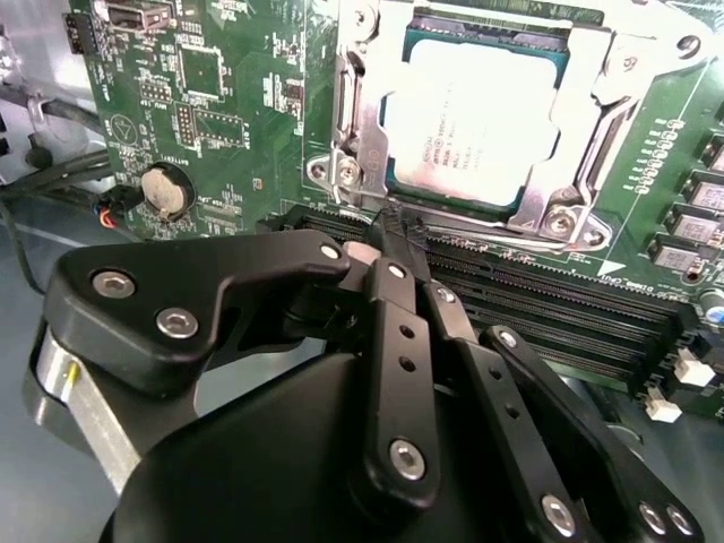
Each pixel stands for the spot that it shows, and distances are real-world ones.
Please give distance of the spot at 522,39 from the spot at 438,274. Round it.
Straight line: 0.08 m.
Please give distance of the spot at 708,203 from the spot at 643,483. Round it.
Straight line: 0.08 m.
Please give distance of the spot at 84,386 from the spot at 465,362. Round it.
Straight line: 0.07 m.
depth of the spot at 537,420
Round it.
I'd say 0.10 m.
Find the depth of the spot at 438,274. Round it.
The camera is 0.17 m from the spot at 438,274.
